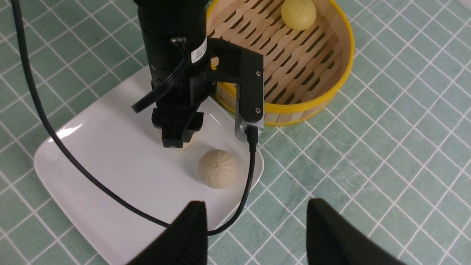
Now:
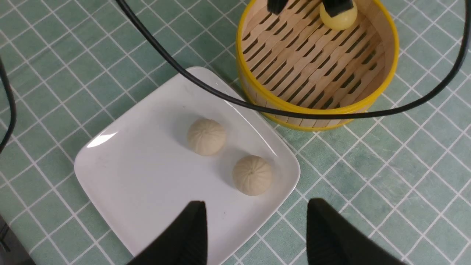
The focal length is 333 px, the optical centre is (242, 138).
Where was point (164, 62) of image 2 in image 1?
[127, 58]
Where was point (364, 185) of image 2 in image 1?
[324, 177]
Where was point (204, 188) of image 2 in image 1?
[171, 183]
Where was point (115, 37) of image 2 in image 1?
[77, 32]
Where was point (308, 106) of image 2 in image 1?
[271, 101]
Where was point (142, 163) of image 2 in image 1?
[105, 159]
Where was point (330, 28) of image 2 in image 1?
[291, 28]
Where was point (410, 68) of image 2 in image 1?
[365, 68]
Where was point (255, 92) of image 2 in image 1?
[220, 89]
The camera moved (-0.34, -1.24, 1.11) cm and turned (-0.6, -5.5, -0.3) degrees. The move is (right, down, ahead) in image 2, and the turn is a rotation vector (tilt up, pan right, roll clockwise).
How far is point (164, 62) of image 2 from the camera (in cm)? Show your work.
Same point in image 1: (127, 58)
Lens distortion: small
Corrected for the turn = (127, 58) rotated by (0.6, 5.5, 0.3) degrees = (162, 56)
Shift in y = 56 − 62 = -6 px, too small to triangulate
Depth ≈ 52.5 cm
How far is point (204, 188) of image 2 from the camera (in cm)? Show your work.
Same point in image 1: (171, 183)
Lens distortion: small
Corrected for the turn = (171, 183) rotated by (0.6, 5.5, 0.3) degrees = (204, 178)
Shift in y = 178 − 188 = -10 px
Pixels from centre = 178 − 138 = 40 px
Depth = (focal length × move down − pixels from centre × move ahead) ÷ shift = (333 × (-1.24) − 40 × 1.11) ÷ (-10) = (-412.92 − 44.4) ÷ (-10) = -457.32 ÷ (-10) = 45.7 cm
